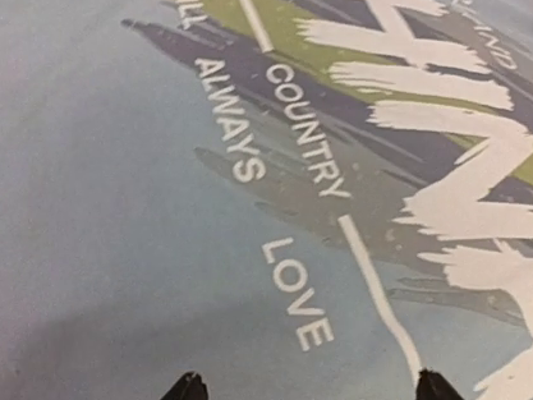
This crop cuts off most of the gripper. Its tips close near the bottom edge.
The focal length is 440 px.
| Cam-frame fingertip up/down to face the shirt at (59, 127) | up |
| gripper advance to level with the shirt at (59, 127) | 9.0 cm |
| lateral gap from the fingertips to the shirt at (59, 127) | left 10.5 cm |
